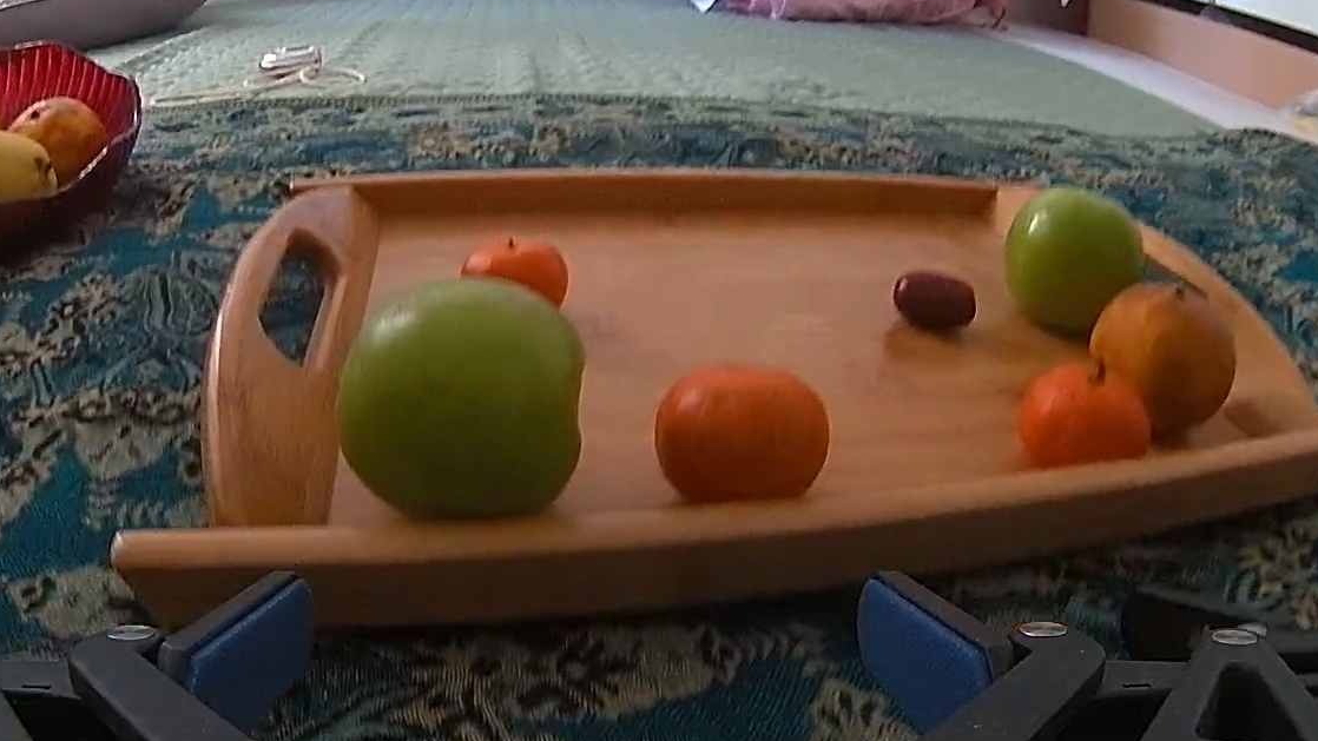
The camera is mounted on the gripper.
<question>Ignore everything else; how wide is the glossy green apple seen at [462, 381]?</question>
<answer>The glossy green apple seen at [462, 381]: about 5.1 centimeters.</answer>
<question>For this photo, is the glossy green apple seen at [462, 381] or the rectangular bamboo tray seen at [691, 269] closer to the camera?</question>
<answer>The glossy green apple sits closer.</answer>
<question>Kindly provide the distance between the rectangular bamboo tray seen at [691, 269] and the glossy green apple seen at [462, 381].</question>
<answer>Around 18.6 centimeters, point to point.</answer>
